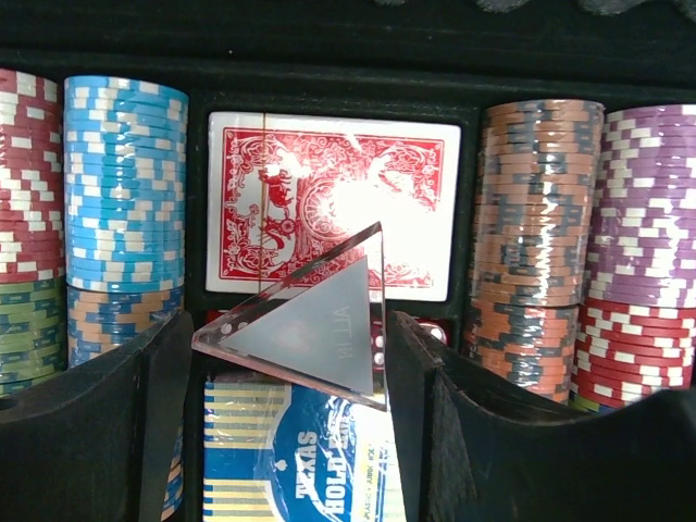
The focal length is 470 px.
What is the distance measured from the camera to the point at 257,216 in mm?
167

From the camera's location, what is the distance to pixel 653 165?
0.16 metres

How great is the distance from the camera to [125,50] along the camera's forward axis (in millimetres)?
146

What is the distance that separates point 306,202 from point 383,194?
0.03 m

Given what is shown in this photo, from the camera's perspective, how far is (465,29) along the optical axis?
6.07 inches

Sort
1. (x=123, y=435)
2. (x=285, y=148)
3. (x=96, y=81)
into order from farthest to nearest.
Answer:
(x=285, y=148)
(x=96, y=81)
(x=123, y=435)

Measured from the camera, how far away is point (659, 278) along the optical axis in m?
0.17

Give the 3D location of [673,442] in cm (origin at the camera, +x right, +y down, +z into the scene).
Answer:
(2.5, 1.4, 3.7)

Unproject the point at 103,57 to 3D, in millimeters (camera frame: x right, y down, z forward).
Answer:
(-78, -65, 144)

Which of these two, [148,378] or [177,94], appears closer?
[148,378]

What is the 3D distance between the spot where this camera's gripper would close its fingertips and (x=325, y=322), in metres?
0.01

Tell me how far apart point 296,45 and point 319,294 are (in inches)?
3.16

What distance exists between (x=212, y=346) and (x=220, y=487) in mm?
67

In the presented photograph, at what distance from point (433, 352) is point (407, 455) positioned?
0.03 m

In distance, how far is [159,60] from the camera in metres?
0.15

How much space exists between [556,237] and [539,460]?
122mm

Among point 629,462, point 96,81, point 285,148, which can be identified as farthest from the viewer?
point 285,148

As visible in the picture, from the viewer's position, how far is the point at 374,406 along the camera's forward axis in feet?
0.52

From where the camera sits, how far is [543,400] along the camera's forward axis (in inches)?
3.10

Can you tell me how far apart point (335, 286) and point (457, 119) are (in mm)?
78

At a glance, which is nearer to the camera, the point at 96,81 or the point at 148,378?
the point at 148,378

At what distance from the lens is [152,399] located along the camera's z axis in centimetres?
10.4

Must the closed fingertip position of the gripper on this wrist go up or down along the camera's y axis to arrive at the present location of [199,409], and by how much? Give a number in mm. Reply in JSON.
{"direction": "down", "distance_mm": 37}

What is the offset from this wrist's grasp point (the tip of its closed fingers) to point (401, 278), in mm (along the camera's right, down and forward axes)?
(39, -12, 28)

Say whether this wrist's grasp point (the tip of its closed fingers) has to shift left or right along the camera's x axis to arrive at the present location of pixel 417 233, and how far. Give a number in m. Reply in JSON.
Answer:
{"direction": "right", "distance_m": 0.044}

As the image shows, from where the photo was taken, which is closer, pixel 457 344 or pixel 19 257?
pixel 19 257

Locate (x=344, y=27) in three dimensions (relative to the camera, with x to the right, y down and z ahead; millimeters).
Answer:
(-1, -74, 150)
